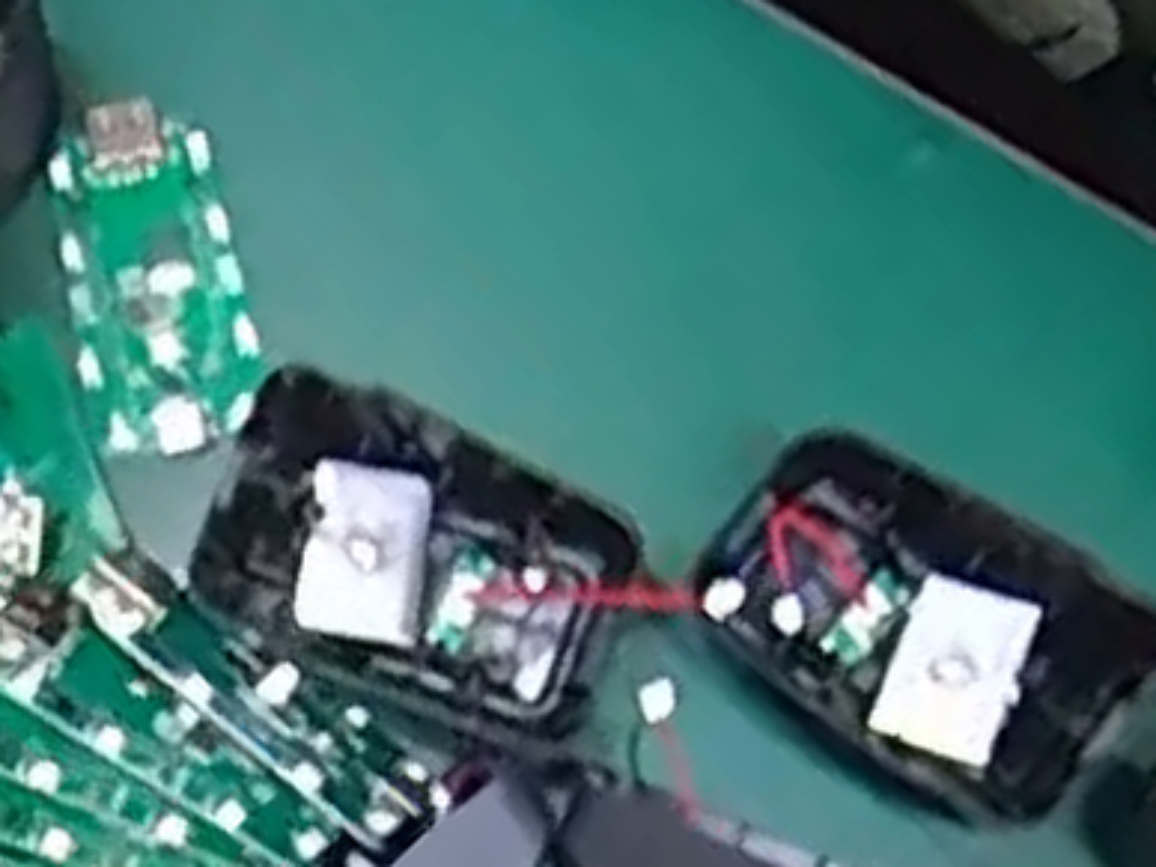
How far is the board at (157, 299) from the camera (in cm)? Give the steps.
Edge pixels: (104, 103), (192, 452)
Physical size ≈ 6.4 cm
Apparent size = √((192 − 104)² + (452 − 103)²) = 360 px
Focal length ≈ 2170 px
Distance from the camera = focal length × physical size ÷ apparent size = 2170 × 6.4 ÷ 360 = 38.6 cm
